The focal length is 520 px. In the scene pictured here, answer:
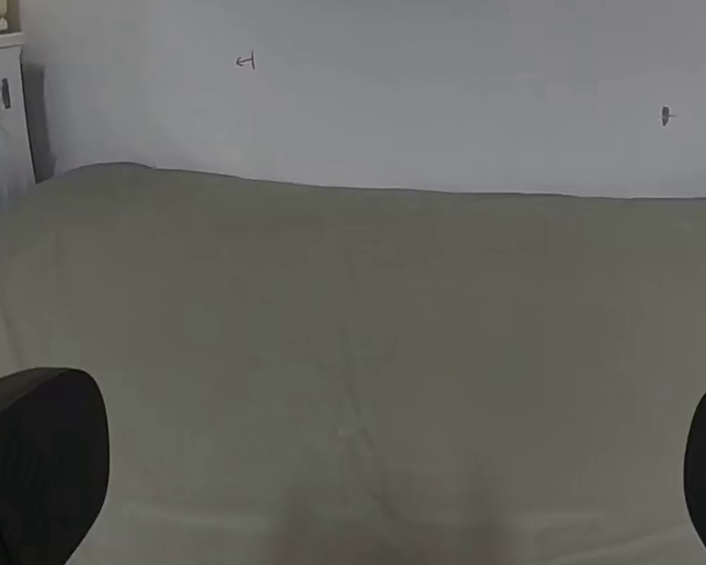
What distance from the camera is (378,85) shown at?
1058mm

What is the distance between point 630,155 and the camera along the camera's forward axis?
1.046 metres

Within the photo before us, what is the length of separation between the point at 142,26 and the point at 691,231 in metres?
1.289

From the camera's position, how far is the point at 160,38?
108.4cm

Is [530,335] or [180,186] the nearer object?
[530,335]

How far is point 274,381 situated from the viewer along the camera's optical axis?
550mm

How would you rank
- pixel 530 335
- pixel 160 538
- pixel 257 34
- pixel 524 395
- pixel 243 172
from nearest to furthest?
pixel 160 538 < pixel 524 395 < pixel 530 335 < pixel 257 34 < pixel 243 172

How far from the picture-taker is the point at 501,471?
434 millimetres

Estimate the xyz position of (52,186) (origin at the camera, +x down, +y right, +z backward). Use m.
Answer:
(-0.178, -0.690, -1.054)

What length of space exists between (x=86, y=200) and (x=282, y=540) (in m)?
0.867

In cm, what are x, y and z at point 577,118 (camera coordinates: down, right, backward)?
(-34.5, 49.7, -102.4)

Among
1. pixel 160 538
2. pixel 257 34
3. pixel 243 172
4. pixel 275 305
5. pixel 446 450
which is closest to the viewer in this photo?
pixel 160 538

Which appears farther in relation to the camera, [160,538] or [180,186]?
[180,186]

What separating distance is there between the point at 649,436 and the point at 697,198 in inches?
31.48

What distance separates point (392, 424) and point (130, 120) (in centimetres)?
106.7

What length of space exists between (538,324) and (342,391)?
0.867 ft

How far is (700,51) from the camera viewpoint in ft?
2.955

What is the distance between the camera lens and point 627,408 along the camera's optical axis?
0.482 m

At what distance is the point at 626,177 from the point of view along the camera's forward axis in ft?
3.514

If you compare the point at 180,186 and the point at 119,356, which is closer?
the point at 119,356

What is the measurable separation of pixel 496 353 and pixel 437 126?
65.6 cm

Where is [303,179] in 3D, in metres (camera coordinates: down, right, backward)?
(-0.237, -0.118, -1.192)

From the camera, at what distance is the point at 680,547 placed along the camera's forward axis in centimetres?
33.5
